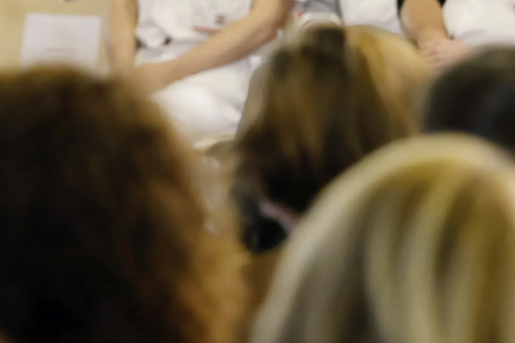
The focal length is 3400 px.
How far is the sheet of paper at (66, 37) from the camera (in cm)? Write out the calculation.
Edges: (21, 41), (100, 41)
Physical span ≈ 22.5 cm
Apparent span = 100 - 21 = 79 px
Depth = focal length · physical span / apparent span = 3400 · 22.5 / 79 = 968.4 cm
